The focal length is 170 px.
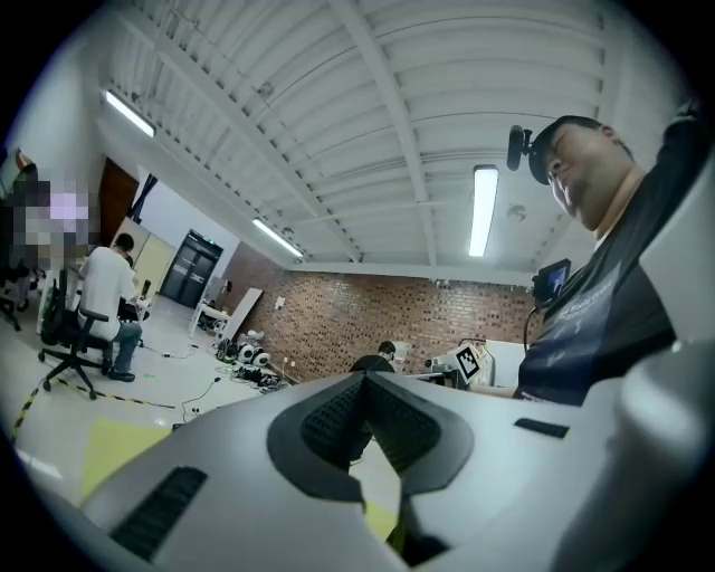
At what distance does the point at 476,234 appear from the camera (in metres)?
1.555

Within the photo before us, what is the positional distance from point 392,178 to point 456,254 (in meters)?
1.684

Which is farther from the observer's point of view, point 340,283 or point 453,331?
point 340,283

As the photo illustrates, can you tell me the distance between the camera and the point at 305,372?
3006 mm

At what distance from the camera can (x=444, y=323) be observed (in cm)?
234.9

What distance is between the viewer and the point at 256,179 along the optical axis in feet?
7.049

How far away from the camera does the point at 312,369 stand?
117.17 inches

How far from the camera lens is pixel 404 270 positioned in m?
2.996

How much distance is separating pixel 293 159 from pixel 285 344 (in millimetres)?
3474

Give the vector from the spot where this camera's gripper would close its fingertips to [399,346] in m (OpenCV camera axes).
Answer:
(0.539, 0.786, 2.198)

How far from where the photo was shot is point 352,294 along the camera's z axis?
10.788 feet

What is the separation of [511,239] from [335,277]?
3.233 metres

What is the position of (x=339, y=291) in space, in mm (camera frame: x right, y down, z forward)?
(-451, 61, 3463)

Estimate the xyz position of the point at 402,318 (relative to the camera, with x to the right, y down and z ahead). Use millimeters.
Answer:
(673, 499, 2659)

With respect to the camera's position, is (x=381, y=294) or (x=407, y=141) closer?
(x=407, y=141)

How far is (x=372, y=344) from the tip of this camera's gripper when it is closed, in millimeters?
2741

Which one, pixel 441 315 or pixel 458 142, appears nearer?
pixel 458 142

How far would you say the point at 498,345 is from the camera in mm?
1523

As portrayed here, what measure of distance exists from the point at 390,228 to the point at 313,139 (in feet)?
5.377

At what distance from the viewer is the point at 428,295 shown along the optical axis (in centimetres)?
263.0

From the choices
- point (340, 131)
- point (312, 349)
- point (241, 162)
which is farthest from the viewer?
point (312, 349)

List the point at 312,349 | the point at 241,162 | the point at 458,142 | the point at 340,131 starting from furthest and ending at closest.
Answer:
the point at 312,349 → the point at 241,162 → the point at 340,131 → the point at 458,142

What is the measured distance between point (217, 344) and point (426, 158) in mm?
4909

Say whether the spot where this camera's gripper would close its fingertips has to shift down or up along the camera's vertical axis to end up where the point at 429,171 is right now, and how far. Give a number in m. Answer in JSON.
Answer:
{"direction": "up", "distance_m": 1.286}

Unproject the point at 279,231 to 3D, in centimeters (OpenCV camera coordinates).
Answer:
(-184.1, -128.2, 352.5)

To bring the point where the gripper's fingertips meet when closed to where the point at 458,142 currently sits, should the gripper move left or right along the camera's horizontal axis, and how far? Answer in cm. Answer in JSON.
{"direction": "right", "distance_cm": 87.2}

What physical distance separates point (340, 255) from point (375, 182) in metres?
2.147
